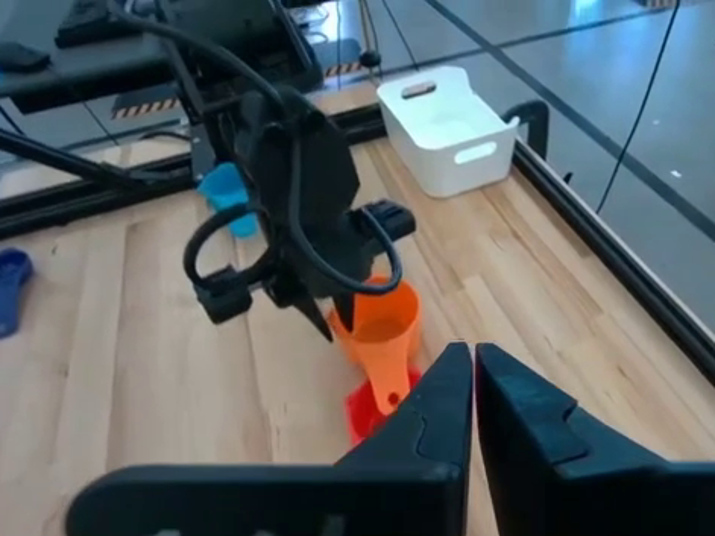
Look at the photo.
Compared with the jaws, the orange cup at (384, 351) is off to the left.
The fingertips would draw even with the orange cup at (384, 351) after a forward move of 28.0 centimeters.
